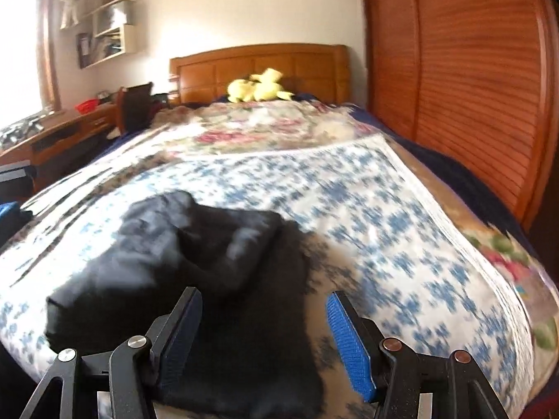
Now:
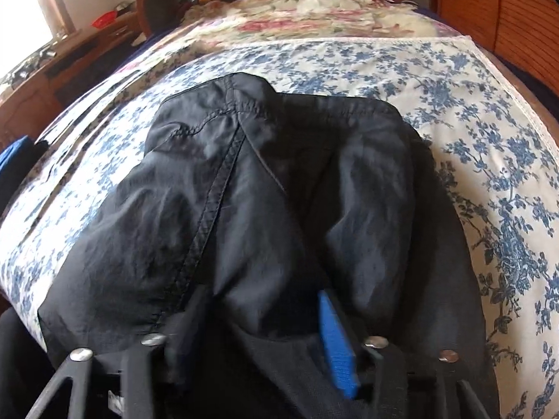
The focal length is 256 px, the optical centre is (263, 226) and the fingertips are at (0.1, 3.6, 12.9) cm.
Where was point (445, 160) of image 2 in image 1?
[322, 242]
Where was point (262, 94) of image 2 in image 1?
[189, 209]
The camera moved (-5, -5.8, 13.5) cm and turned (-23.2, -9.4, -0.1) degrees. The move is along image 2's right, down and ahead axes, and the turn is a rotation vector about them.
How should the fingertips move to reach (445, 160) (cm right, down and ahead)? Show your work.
In image 1: (322, 242)
Lens distortion: too large to triangulate
Estimated depth ≈ 23.5 cm
Right of the camera ≈ 21.3 cm
Down from the camera ≈ -7.7 cm
From the fingertips = (right, down, depth) - fingertips = (21.3, -7.7, 23.5) - (0.1, 3.6, 12.9) = (21.2, -11.3, 10.6) cm
Between the fingers? no
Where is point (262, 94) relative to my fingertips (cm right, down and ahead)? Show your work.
In image 1: (189, 209)
Lens distortion: too large to triangulate
Estimated depth ≈ 19.3 cm
Right of the camera ≈ -0.1 cm
Down from the camera ≈ -11.0 cm
From the fingertips = (right, down, depth) - fingertips = (-0.1, -11.0, 19.3) - (0.1, 3.6, 12.9) = (-0.2, -14.6, 6.4) cm
Between the fingers? no
